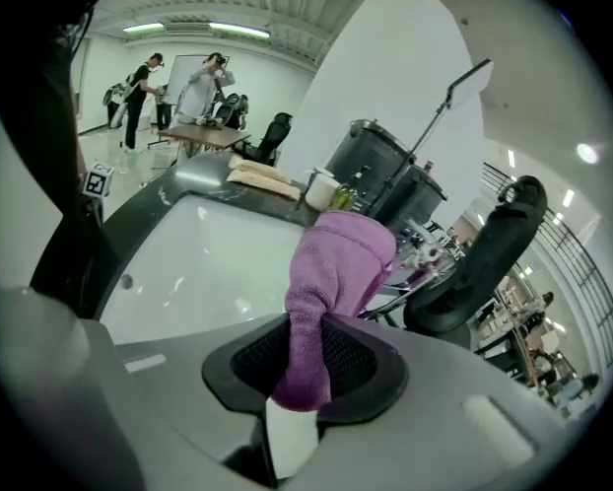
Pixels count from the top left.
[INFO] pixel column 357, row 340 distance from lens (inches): 3
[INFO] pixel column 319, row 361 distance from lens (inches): 4
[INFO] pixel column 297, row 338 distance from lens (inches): 4
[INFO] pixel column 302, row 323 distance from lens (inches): 4
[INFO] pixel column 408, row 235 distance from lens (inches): 66
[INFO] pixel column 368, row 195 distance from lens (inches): 45
